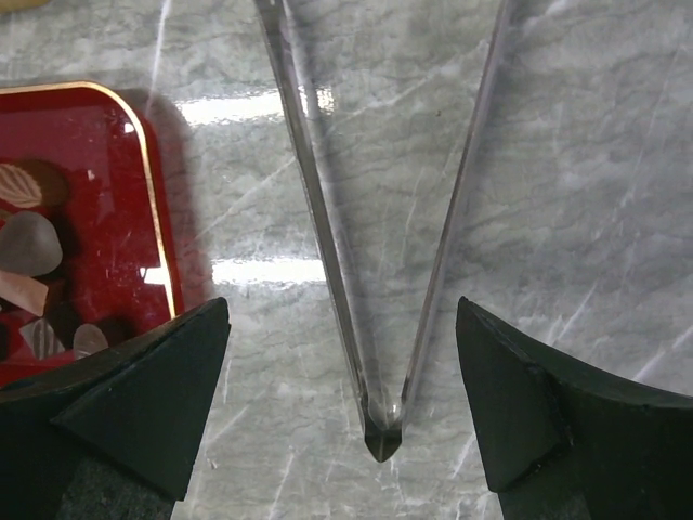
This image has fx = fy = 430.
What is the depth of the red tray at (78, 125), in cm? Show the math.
Real span ≈ 12.7 cm
Edge pixels: (67, 83), (105, 318)
Span in the image = √((105 − 67)² + (318 − 83)²) = 238 px
Depth = focal length × real span / span in the image = 430 × 12.7 / 238 = 22.9 cm
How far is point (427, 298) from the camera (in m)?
0.211
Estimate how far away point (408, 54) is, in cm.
18.7
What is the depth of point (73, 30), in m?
0.209
